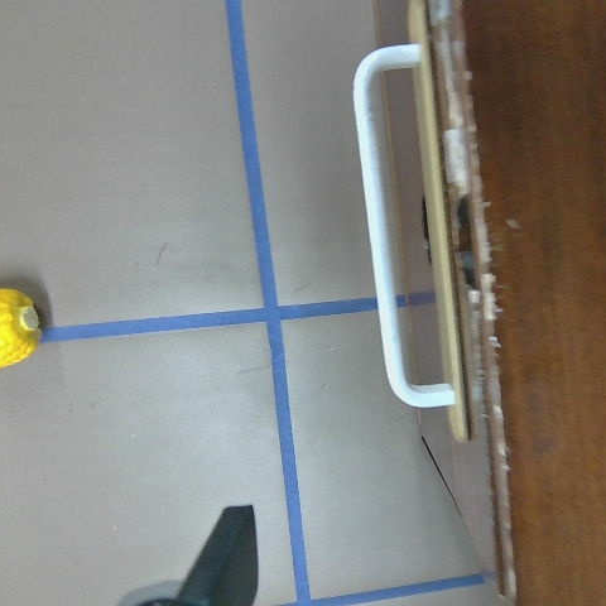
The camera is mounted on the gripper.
Suppose the corn stays put and the white handle is blown toward it. Would the white handle drift to the right in the photo? Answer: No
Compared with the spot now at the image centre, does the corn slip out of the picture later or earlier when the camera turns left? Answer: Later
Discarding the one that sits lower in the picture, which of the white handle or the corn is kept? Answer: The white handle
